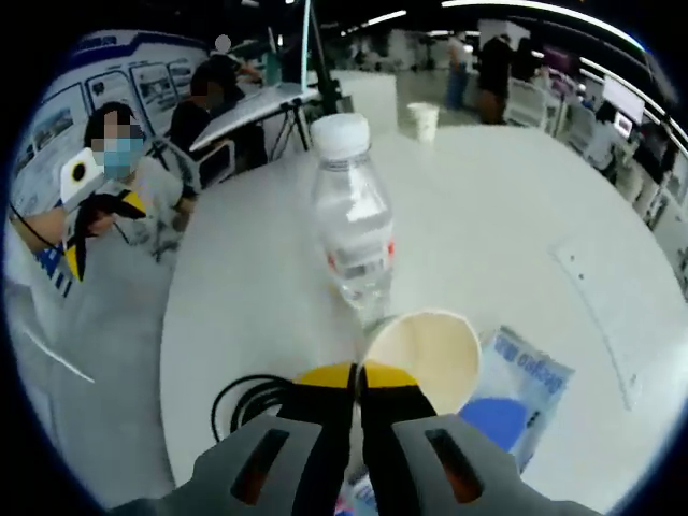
Operator: What distance separates pixel (201, 218) from the camera in mm? Roughly is fine. Answer in a sentence.
Robot: From the look of it, pixel (201, 218) is 383 mm from the camera.
Operator: How far off is pixel (515, 373) from pixel (228, 406) in mm? Roughly is fine. Answer in a sentence.
Robot: Measured point to point, pixel (228, 406) and pixel (515, 373) are 285 mm apart.
Operator: Does the gap between the lens and pixel (228, 406) exceed 90 mm? Reply YES or NO.
Robot: YES
Operator: Work out how far pixel (201, 218) is from pixel (425, 272). Report lengths in mm. Roughly is fine. Answer in a sentence.
Robot: The distance separating pixel (201, 218) and pixel (425, 272) is roughly 426 mm.
Operator: distance from camera to pixel (515, 373) in mm? Roughly is fine. Answer in a sentence.
Robot: Measured from the camera, pixel (515, 373) is 155 mm away.
Operator: the depth at pixel (277, 245) in mm? Roughly is fine. Answer in a sentence.
Robot: Seen from the camera, pixel (277, 245) lies at a depth of 303 mm.
